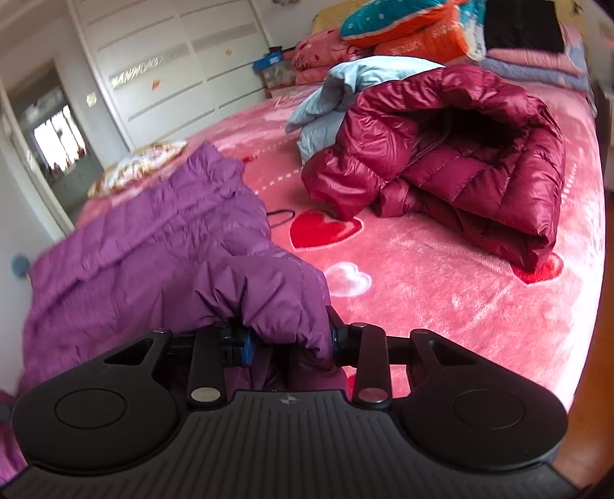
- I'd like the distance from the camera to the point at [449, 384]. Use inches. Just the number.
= 2.3
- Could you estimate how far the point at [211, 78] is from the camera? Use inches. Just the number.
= 80.9
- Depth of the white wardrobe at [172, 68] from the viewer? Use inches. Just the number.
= 72.1
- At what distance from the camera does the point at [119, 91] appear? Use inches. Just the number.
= 65.7
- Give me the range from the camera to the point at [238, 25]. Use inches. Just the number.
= 75.7
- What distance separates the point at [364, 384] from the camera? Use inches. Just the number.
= 2.5
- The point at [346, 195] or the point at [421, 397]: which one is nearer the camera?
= point at [421, 397]
